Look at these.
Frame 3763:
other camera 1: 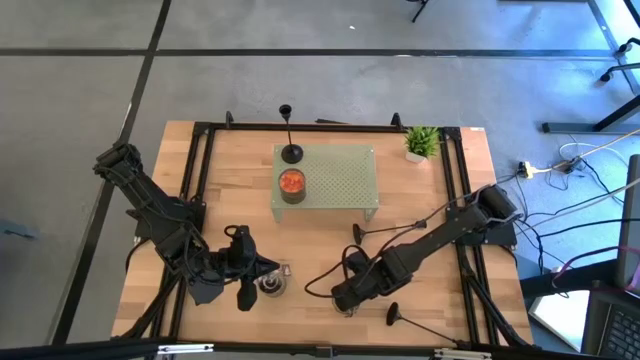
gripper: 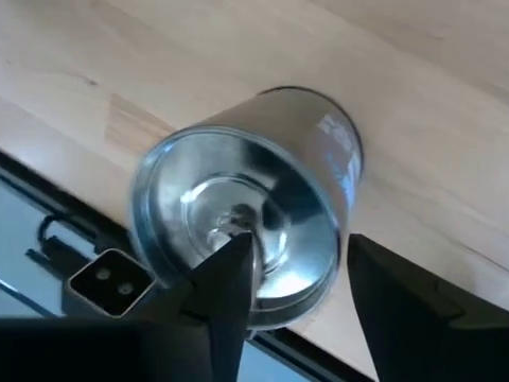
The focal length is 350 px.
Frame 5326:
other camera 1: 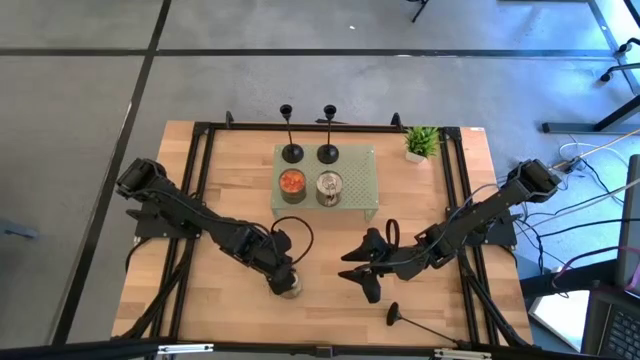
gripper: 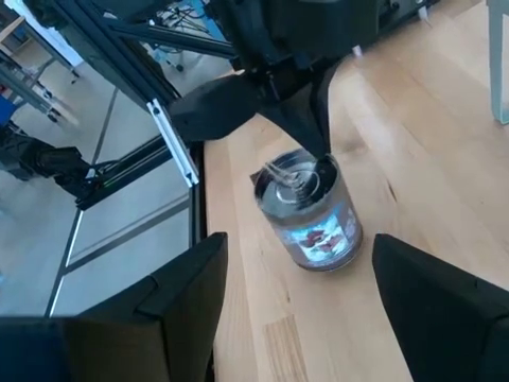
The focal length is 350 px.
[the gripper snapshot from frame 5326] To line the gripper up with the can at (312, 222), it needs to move 0.021 m right.
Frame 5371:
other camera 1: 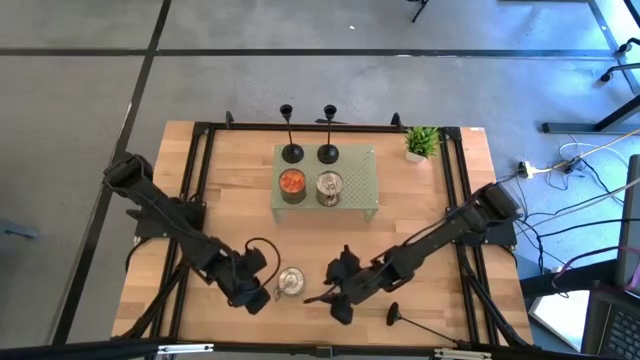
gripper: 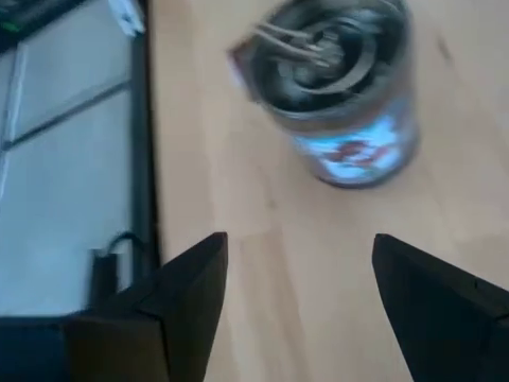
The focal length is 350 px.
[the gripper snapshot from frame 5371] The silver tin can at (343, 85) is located 0.080 m from the end effector's fingertips.
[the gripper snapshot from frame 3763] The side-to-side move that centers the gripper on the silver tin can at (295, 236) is 0.003 m left.
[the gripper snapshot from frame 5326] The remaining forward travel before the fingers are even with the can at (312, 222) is 0.149 m.
